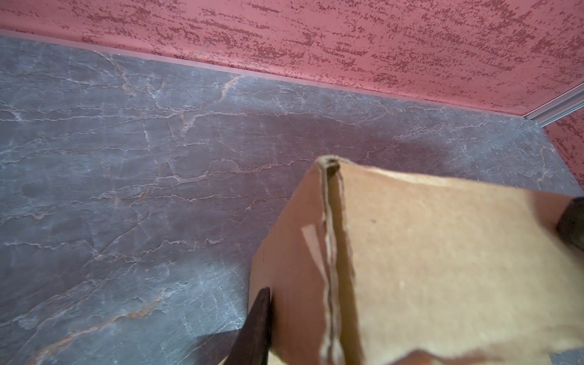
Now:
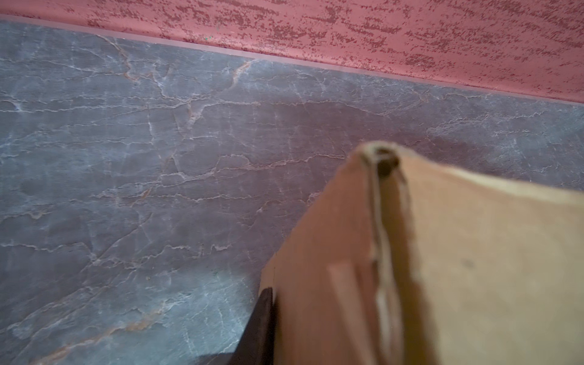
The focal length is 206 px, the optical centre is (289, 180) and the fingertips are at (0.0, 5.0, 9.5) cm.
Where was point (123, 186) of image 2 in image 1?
[121, 189]
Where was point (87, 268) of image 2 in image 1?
[90, 263]
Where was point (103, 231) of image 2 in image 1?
[104, 229]
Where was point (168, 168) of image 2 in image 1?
[164, 172]
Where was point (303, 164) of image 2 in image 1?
[286, 167]
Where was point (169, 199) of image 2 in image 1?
[166, 200]
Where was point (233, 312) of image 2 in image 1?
[226, 297]
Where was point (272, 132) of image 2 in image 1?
[258, 139]
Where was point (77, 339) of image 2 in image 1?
[82, 327]
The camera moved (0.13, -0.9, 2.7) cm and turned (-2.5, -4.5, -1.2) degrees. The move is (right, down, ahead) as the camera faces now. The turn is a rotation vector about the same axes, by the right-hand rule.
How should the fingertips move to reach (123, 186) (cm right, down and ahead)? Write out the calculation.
Same point in image 1: (121, 189)
Lens distortion: small
Without the rotation = (121, 189) rotated by (2.5, 4.5, 1.2) degrees = (146, 177)
Shift in x = 146 - 123 = 23 px
Pixels from centre = 146 - 289 = -143 px
Depth = (focal length × move right - pixels from centre × move ahead) / shift = (206 × 0.13 - (-143) × 2.7) / 23 = (26.78 - (-386.1)) / 23 = 412.88 / 23 = 18.0 cm
Right of the camera = (x - centre x) × depth / focal length = (123 - 289) × 18.0 / 206 = -14.5 cm
Down from the camera = (y - centre y) × depth / focal length = (186 - 180) × 18.0 / 206 = 0.5 cm
From the fingertips = (right, down, depth) - fingertips = (-14.5, 0.5, 18.0) - (0.0, 5.0, 9.5) = (-14.5, -4.5, 8.5) cm
Between the fingers? no
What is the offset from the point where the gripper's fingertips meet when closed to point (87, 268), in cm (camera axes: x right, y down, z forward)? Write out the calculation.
Same point in image 1: (90, 263)
Lens distortion: small
Without the rotation = (90, 263) rotated by (2.5, 4.5, 1.2) degrees = (120, 244)
Shift in x = 120 - 87 = 33 px
Pixels from centre = 120 - 289 = -169 px
Depth = (focal length × move right - pixels from centre × move ahead) / shift = (206 × 0.13 - (-169) × 2.7) / 33 = (26.78 - (-456.3)) / 33 = 483.08 / 33 = 14.6 cm
Right of the camera ≈ -14.4 cm
Down from the camera ≈ 5.8 cm
From the fingertips = (right, down, depth) - fingertips = (-14.4, 5.8, 14.6) - (0.0, 5.0, 9.5) = (-14.4, 0.8, 5.1) cm
Between the fingers? no
